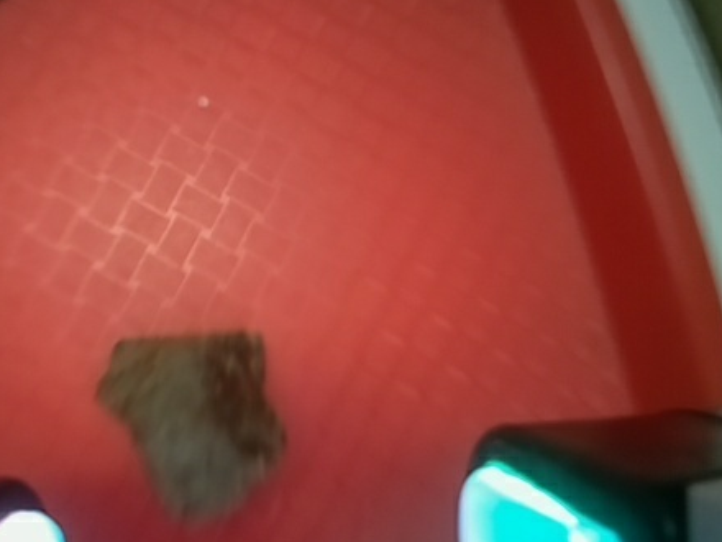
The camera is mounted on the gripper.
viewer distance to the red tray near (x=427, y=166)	0.12 m
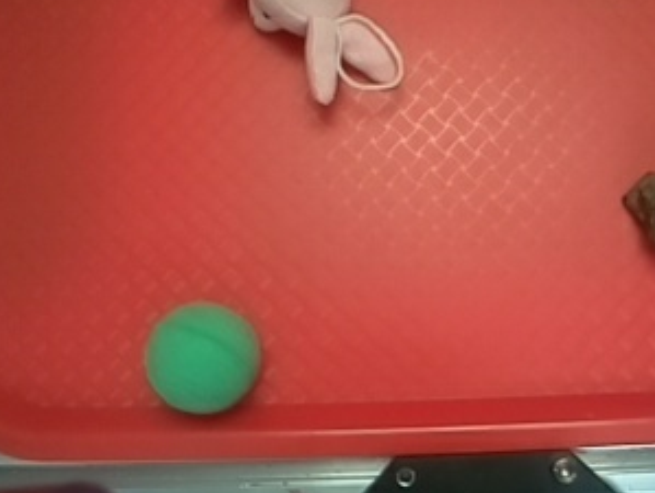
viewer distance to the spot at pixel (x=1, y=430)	0.28 m
